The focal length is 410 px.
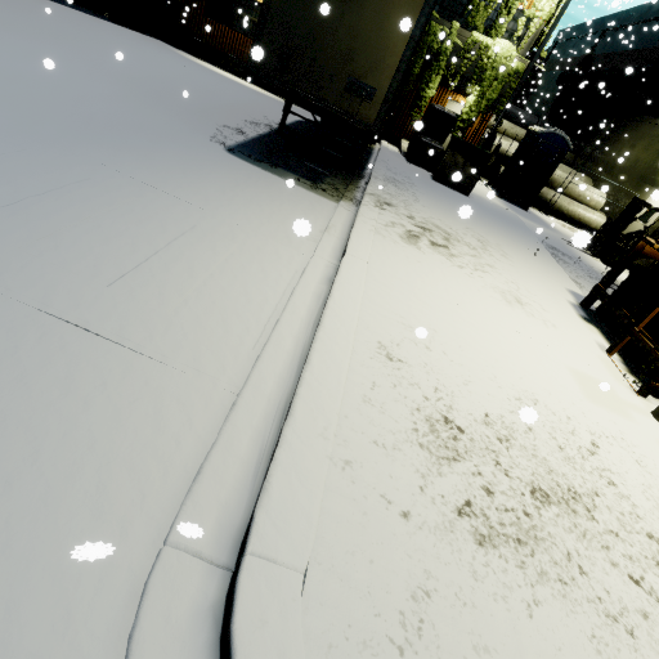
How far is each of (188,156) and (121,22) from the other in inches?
637

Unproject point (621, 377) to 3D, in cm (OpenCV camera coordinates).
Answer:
(427, 72, 608)

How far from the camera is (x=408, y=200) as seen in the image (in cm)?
987

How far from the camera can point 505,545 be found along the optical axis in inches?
109

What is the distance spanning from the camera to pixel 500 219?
12.6m

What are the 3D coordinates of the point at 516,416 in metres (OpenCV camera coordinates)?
(1.86, 0.87, 4.10)

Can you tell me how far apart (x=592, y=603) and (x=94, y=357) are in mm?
3808

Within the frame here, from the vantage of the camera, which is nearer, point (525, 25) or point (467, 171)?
point (467, 171)

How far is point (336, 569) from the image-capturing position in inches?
85.3

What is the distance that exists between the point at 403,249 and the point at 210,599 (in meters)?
5.82

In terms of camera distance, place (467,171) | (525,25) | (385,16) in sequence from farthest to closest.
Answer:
(525,25)
(467,171)
(385,16)

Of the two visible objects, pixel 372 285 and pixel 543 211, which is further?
pixel 543 211

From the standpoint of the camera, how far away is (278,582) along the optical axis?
1983mm

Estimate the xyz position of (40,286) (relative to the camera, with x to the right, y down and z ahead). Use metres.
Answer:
(-2.37, -0.35, 3.35)

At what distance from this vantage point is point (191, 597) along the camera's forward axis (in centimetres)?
197

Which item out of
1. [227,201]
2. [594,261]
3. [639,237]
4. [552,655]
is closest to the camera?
[552,655]

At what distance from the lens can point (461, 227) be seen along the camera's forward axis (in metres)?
9.80

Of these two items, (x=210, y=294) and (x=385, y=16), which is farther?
(x=385, y=16)

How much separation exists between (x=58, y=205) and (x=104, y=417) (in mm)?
2927

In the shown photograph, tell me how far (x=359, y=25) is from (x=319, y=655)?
8.31 m

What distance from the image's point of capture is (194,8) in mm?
20088

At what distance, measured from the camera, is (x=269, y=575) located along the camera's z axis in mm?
1987

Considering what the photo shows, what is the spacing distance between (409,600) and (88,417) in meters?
2.21
